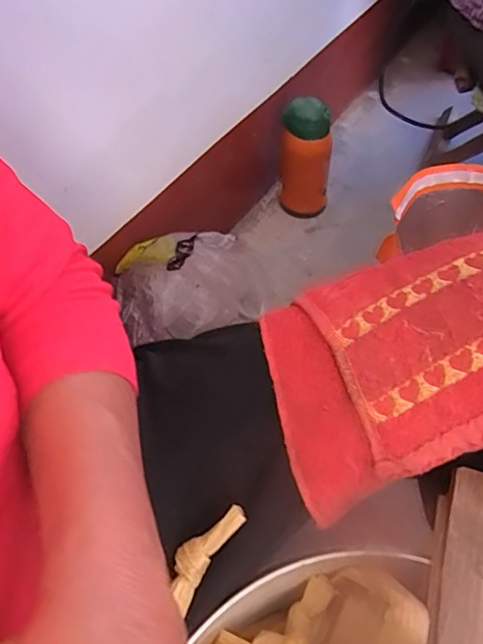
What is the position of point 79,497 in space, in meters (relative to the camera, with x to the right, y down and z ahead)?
(-0.062, 0.067, 0.213)

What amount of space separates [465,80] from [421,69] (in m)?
0.52

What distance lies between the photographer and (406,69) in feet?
4.04

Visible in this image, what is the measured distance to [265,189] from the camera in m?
0.95

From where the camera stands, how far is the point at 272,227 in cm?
92.9

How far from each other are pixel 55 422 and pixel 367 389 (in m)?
0.17

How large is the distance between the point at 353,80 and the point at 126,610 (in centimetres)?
102.9

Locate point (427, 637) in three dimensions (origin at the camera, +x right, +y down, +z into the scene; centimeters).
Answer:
(10.5, 17.6, 31.3)

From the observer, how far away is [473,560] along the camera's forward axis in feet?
1.09

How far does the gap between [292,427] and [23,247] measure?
187 mm

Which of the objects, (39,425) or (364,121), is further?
(364,121)

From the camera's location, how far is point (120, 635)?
0.572 feet

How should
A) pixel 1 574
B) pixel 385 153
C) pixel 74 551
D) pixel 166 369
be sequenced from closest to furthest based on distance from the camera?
pixel 74 551
pixel 1 574
pixel 166 369
pixel 385 153

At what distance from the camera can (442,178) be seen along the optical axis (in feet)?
1.87

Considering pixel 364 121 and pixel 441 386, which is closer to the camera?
pixel 441 386

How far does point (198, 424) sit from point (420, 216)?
407mm

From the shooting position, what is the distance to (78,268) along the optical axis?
32.0 cm

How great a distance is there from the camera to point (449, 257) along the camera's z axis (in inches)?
12.62

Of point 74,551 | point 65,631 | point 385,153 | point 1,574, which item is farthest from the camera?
point 385,153

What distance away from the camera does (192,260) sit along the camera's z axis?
0.66 meters

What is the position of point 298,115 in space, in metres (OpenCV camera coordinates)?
(0.088, -0.316, 0.787)

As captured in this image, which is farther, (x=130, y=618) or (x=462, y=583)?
(x=462, y=583)

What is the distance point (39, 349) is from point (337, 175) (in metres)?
0.87
